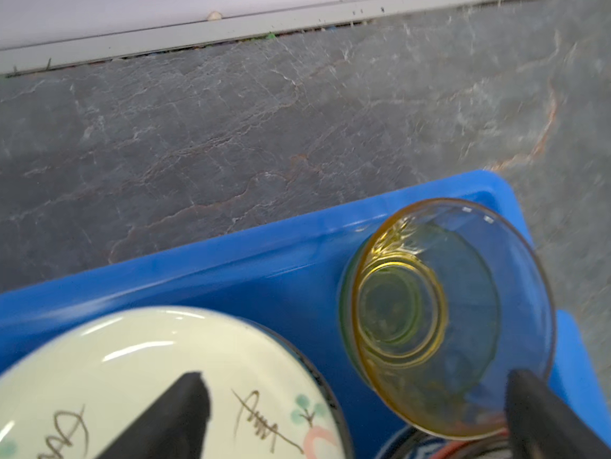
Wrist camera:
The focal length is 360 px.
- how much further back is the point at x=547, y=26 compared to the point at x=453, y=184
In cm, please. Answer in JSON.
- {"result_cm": 14.3}
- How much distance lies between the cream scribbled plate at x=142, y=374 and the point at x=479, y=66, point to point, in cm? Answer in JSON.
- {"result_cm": 34.4}
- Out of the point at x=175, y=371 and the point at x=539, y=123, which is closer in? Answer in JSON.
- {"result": "point at x=175, y=371"}
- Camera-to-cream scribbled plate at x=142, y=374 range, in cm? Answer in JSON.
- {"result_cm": 21.3}
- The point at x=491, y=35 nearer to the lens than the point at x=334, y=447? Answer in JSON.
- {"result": false}
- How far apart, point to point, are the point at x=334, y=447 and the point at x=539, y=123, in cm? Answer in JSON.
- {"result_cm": 30.3}
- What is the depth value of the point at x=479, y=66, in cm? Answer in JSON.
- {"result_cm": 31.2}
